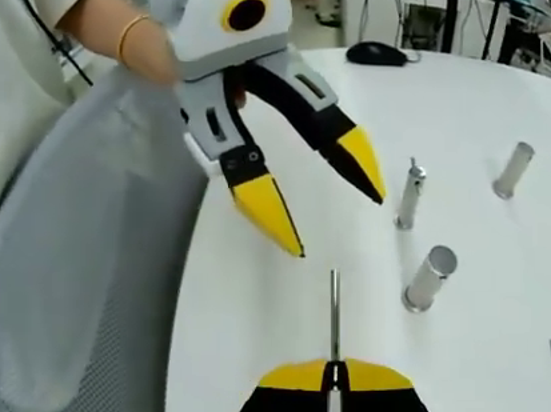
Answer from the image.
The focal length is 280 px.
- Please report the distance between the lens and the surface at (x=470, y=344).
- 15.2 cm.
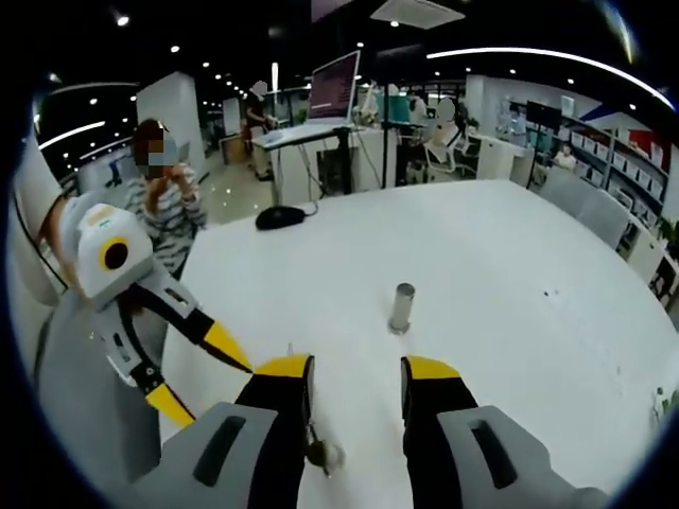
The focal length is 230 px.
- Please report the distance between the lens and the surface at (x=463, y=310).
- 26.9 cm.
